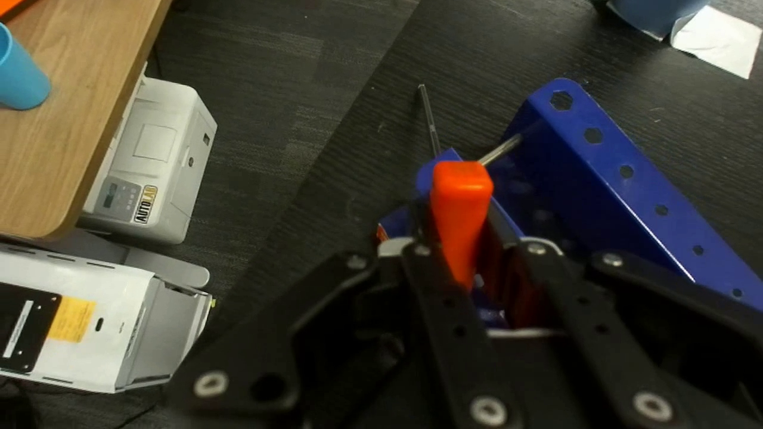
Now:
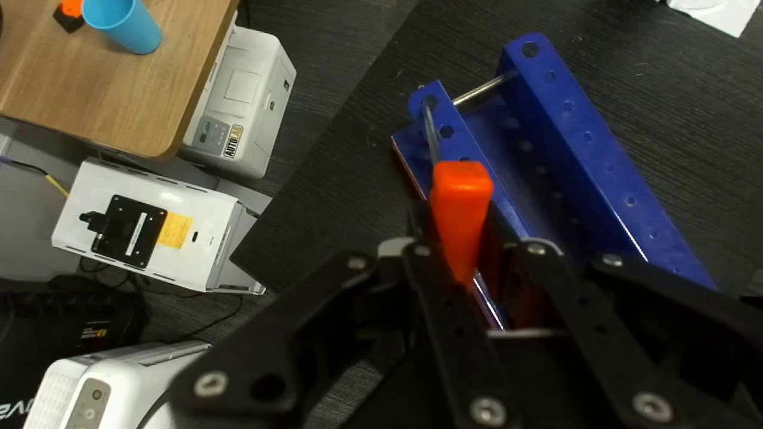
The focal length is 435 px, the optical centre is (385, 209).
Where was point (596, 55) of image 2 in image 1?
[608, 100]
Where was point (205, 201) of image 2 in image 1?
[113, 279]
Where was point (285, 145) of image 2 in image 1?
[208, 204]
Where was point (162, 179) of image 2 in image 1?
[54, 256]
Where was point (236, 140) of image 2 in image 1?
[149, 203]
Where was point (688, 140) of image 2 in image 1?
[724, 193]
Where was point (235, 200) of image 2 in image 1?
[151, 275]
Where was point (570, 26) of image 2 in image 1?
[573, 68]
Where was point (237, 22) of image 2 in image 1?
[147, 73]
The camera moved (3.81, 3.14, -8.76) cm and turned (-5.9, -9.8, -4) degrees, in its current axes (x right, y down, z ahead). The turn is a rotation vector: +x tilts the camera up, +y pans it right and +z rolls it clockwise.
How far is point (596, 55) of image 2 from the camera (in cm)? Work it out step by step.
Match in image 1: (608, 100)
Lens distortion: small
With the camera's turn undone = (608, 100) rotated by (5.9, 9.8, 4) degrees = (732, 56)
Shift in x = 732 - 596 = 136 px
Pixels from centre = 732 - 385 = 347 px
Depth = (focal length * move right - pixels from centre * move ahead) / shift = (435 * 3.81 - 347 * (-8.76)) / 136 = (1657.35 - (-3039.72)) / 136 = 4697.07 / 136 = 34.5 cm
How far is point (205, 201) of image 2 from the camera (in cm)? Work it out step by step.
Match in image 1: (113, 279)
Lens distortion: small
With the camera's turn undone = (113, 279) rotated by (5.9, 9.8, 4) degrees = (207, 215)
Shift in y = 215 - 201 = 14 px
Pixels from centre = 215 - 209 = 6 px
Depth = (focal length * move down - pixels from centre * move ahead) / shift = (435 * 3.14 - 6 * (-8.76)) / 14 = (1365.9 - (-52.56)) / 14 = 1418.46 / 14 = 101.3 cm
